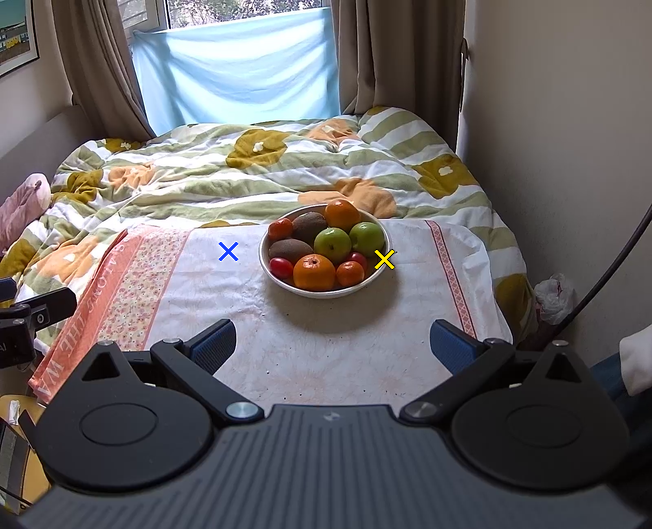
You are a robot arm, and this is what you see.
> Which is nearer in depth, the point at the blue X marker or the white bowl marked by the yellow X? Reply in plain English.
The white bowl marked by the yellow X.
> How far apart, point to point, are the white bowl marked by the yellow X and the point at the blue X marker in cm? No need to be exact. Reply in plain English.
Roughly 26 centimetres in a straight line.
